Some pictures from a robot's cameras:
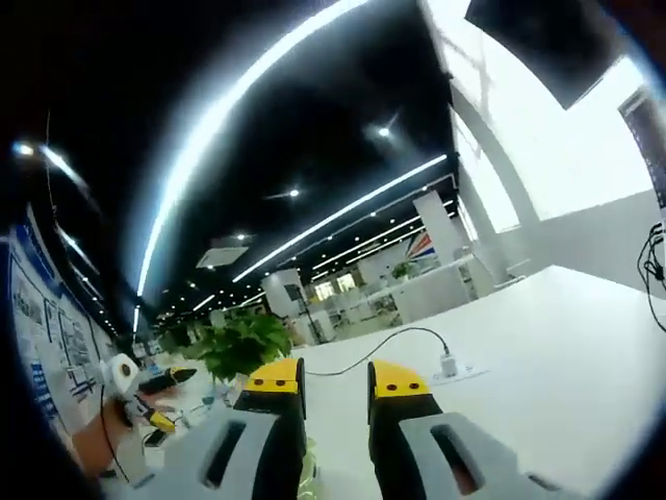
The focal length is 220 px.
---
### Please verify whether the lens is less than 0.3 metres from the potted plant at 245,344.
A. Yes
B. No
B.

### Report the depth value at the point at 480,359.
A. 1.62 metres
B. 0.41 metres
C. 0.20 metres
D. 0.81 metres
B.

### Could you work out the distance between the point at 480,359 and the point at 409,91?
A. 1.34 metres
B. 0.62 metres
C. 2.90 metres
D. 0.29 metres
C.

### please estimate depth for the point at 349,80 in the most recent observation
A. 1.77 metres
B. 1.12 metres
A.

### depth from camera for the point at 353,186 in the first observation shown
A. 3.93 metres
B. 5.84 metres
A.

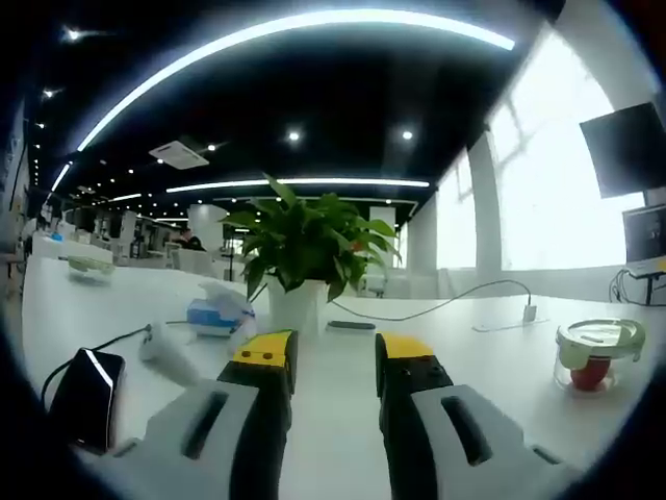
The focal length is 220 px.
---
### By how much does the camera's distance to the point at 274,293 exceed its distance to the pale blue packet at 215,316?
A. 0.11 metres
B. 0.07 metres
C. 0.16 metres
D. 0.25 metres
A.

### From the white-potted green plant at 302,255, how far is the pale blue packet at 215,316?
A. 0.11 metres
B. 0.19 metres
B.

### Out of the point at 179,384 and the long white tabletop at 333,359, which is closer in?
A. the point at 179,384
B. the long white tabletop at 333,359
A.

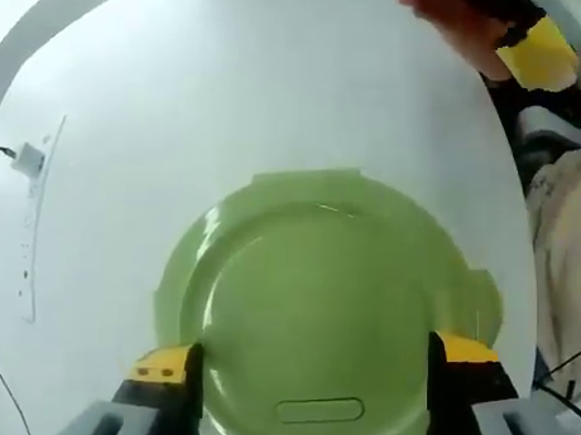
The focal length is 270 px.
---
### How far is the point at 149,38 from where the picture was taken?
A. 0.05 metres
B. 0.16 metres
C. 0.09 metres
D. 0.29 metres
D.

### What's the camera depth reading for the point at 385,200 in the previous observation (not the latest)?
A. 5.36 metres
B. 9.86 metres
A.

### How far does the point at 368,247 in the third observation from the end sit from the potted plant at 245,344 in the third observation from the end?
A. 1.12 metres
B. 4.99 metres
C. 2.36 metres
B.

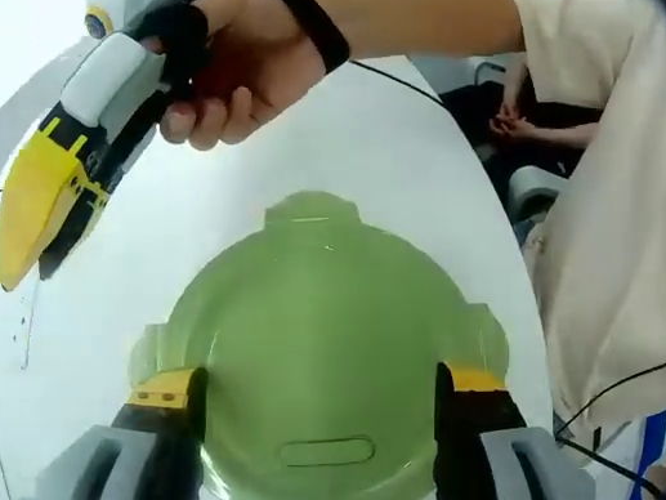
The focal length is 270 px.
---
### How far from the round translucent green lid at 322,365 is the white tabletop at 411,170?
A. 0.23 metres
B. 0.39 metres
A.

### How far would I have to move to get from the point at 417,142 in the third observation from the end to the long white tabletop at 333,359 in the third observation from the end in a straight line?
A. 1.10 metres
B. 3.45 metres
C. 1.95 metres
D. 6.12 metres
B.

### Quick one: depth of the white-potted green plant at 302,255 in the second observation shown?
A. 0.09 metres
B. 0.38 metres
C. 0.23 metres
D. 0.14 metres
B.

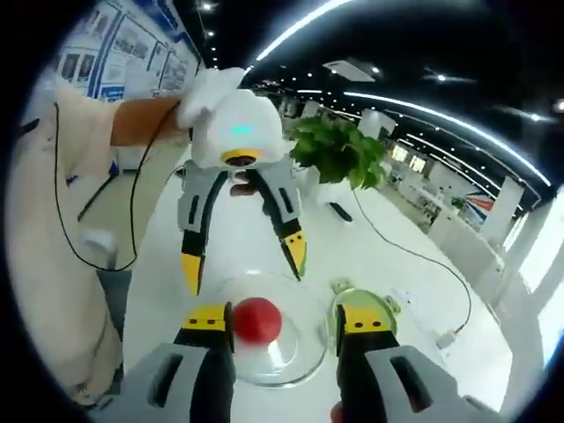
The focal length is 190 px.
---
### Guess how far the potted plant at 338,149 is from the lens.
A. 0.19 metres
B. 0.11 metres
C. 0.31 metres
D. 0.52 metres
D.

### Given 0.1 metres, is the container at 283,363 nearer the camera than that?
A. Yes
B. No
B.

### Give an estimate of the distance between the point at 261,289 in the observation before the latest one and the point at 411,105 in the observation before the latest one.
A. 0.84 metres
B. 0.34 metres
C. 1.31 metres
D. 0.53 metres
B.

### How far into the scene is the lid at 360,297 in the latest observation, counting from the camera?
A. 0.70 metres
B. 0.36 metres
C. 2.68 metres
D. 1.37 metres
B.

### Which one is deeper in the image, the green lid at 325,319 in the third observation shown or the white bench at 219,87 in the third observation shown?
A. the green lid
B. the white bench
B.

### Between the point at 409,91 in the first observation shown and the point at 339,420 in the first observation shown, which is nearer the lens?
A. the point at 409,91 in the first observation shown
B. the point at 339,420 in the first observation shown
B.

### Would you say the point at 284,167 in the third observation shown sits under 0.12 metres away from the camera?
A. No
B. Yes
A.

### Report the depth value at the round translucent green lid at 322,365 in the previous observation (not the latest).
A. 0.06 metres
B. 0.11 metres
B.

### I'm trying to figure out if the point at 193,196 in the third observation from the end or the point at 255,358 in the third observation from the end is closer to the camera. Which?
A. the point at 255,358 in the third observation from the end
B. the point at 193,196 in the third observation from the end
A.

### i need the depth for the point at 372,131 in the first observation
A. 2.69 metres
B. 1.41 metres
A.

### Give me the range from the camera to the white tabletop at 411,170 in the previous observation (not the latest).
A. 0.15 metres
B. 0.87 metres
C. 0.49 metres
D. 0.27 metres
D.

